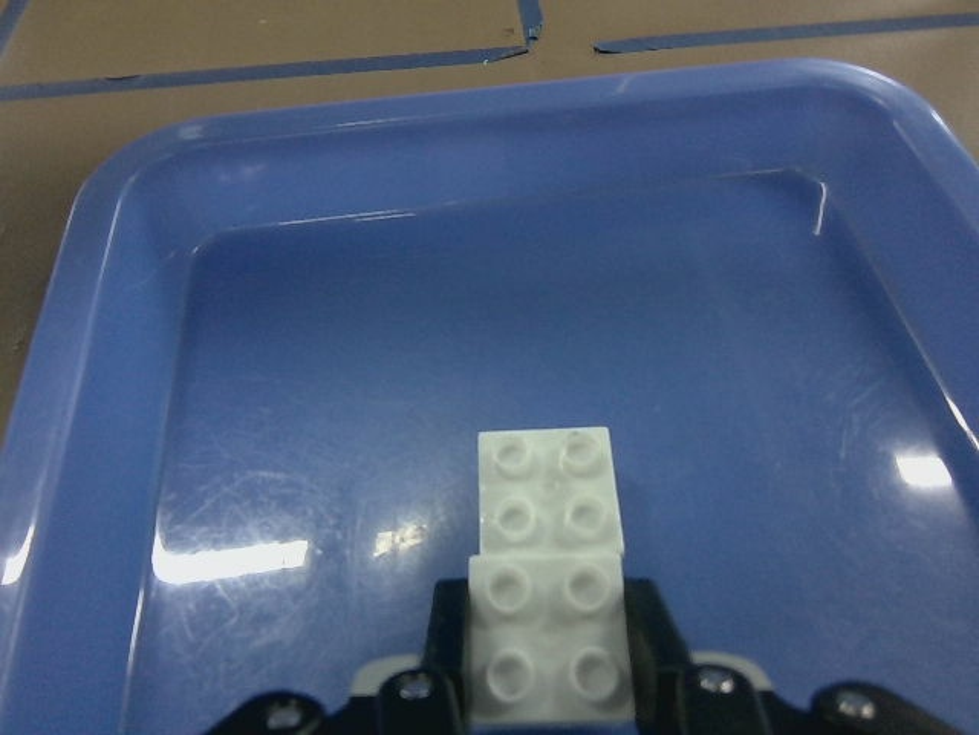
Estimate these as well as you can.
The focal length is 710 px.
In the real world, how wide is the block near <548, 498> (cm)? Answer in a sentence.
It measures about 3.1 cm.
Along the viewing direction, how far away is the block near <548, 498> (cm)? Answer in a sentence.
The camera is 16.3 cm from the block near <548, 498>.
